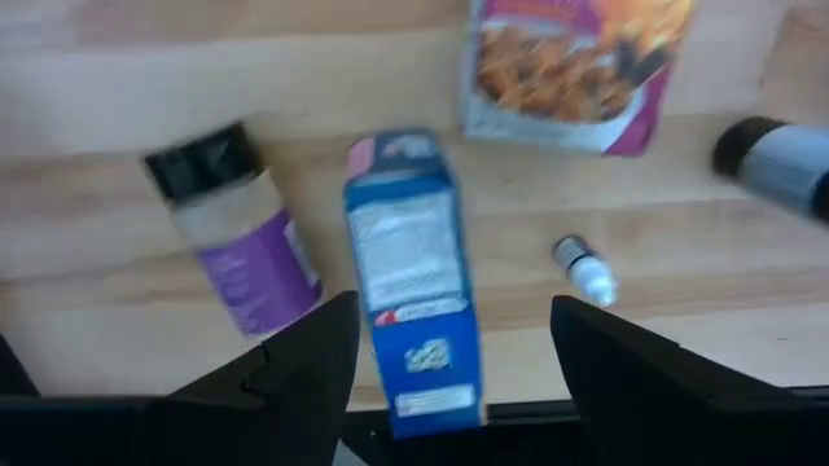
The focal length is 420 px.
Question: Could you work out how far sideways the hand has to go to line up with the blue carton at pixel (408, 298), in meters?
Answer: left: 0.014 meters

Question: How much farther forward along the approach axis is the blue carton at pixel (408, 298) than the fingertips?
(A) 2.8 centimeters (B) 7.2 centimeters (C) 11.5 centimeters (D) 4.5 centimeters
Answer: D

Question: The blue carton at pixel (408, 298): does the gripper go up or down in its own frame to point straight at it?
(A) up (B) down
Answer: B

